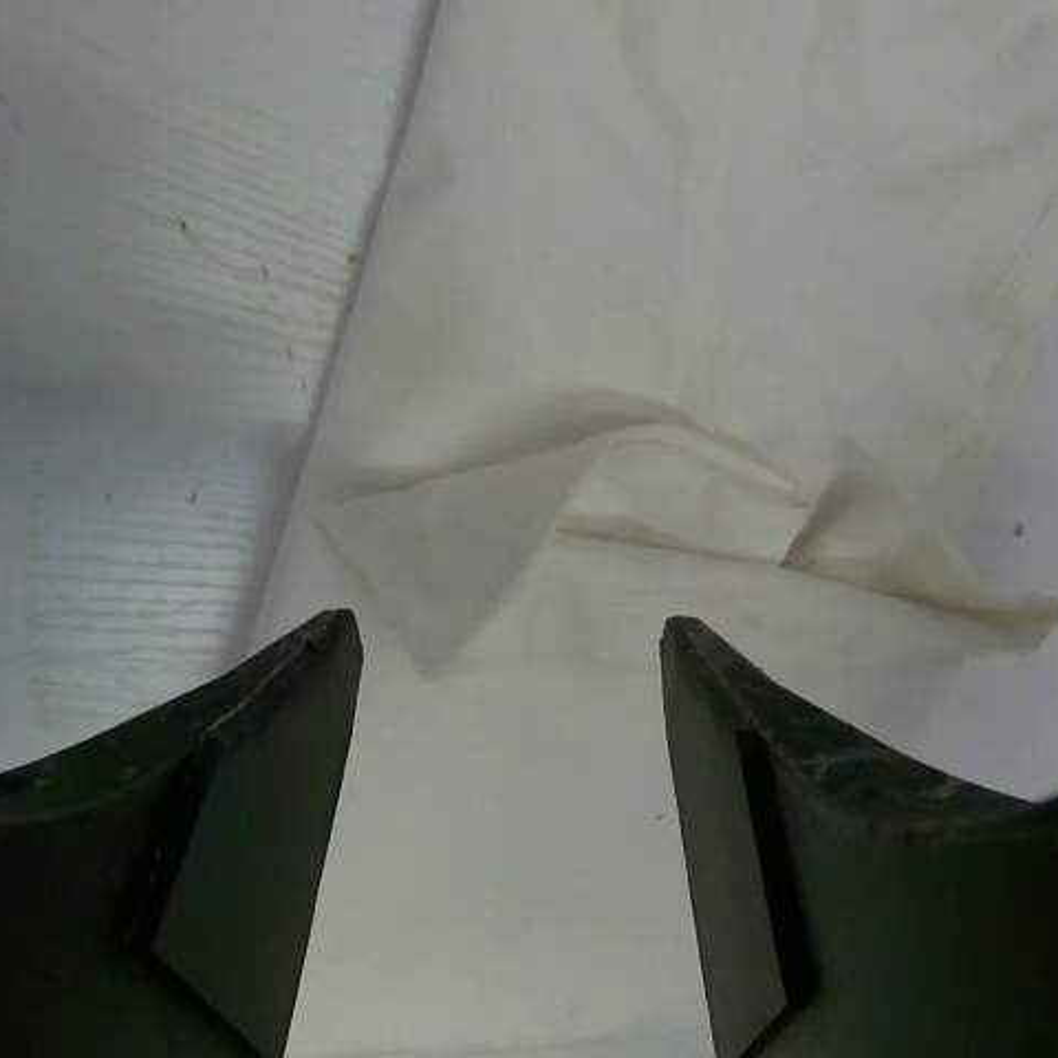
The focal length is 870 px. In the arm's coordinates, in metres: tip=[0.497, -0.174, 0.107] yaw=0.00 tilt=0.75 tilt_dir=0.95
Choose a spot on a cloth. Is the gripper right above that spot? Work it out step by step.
Cloth: at (715, 265)
Where the gripper would land: (359, 516)
Offset right in the picture ≈ 0.105 m
Offset up in the picture ≈ 0.062 m
Picture right, in the arm's axes = (cos(yaw), sin(yaw)) = (cos(0.00), sin(0.00)) = (1.000, 0.000)
Picture up, in the arm's axes = (-sin(yaw), cos(yaw)) = (0.000, 1.000)
Move = offset right × picture right + offset up × picture up = 0.105 × (1.000, 0.000) + 0.062 × (0.000, 1.000) = (0.105, 0.062) m
Target = tip + move = (0.497, -0.174) + (0.105, 0.062) = (0.602, -0.112) m
Length of the move = √(0.105² + 0.062²) = 0.122 m
Lined up (within 0.02 m)? 0.122 ≥ 0.02, so no
